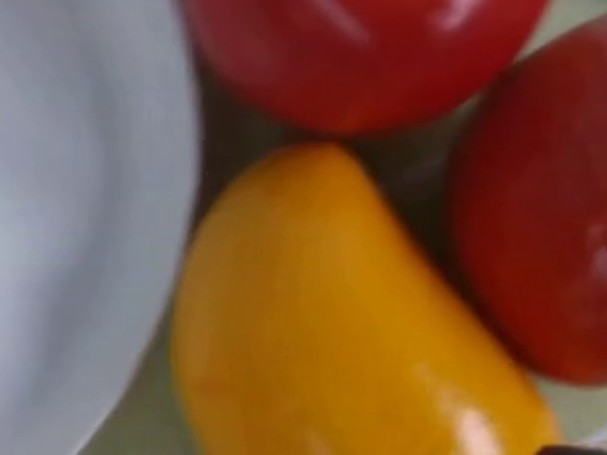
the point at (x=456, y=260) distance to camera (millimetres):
273
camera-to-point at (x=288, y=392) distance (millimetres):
240
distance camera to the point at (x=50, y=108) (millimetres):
273
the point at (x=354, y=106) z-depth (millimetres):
247
